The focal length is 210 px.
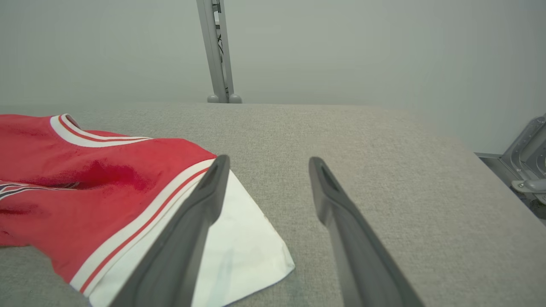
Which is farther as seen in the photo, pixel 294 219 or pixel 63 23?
pixel 63 23

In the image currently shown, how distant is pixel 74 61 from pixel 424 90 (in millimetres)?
1061

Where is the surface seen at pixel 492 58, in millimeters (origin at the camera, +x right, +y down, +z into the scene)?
(590, -248, 521)

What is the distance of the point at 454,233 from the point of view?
17.9cm

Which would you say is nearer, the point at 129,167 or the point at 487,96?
the point at 129,167

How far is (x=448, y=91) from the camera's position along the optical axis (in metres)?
0.589

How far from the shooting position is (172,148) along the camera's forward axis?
221 mm

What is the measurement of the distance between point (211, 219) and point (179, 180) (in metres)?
0.129

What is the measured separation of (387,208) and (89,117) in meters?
0.446

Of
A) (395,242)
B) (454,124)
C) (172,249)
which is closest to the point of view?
(172,249)

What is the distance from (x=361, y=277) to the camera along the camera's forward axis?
0.058 m

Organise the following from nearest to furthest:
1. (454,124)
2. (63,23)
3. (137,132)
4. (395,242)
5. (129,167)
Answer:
(395,242), (129,167), (137,132), (63,23), (454,124)

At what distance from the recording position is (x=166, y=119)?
32.7 cm

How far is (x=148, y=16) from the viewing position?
530 mm

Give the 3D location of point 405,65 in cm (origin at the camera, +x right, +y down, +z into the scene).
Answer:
(36.9, -23.7, 56.3)

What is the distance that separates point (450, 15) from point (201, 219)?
708 mm

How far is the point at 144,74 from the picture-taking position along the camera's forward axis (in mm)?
628

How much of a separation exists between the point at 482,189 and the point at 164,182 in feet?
1.096

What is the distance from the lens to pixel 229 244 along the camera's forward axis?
0.541 feet

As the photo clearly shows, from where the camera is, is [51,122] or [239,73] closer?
[51,122]

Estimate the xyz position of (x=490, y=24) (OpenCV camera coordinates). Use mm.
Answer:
(542, -313, 476)

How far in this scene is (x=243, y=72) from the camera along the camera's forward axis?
621 mm

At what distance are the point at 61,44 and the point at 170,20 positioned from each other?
0.367m
